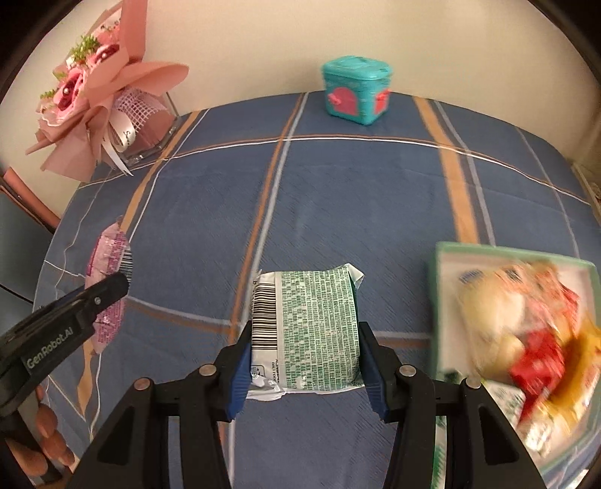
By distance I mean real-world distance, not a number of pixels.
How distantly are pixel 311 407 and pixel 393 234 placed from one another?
0.533ft

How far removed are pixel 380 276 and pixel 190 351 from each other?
18.0 centimetres

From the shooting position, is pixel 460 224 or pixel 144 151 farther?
pixel 144 151

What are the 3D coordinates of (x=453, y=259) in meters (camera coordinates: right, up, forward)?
(0.122, 0.005, 0.162)

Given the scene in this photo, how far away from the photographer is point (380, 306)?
17.6 centimetres

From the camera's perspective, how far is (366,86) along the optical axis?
0.696ft

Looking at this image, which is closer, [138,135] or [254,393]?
[254,393]

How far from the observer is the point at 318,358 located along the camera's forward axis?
0.10m

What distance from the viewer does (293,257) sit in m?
0.20

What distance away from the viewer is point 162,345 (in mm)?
185

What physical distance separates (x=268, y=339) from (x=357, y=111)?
0.30m

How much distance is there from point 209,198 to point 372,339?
23.5 centimetres

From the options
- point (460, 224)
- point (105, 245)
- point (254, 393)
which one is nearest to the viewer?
point (254, 393)

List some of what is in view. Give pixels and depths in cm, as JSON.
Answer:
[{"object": "blue plaid tablecloth", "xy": [339, 210], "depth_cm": 21.5}]

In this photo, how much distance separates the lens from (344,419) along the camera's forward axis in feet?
0.47

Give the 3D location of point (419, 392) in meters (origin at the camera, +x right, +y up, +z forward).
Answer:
(0.039, -0.043, 0.063)

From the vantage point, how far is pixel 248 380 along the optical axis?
8.9cm

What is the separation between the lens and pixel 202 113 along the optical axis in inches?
14.17
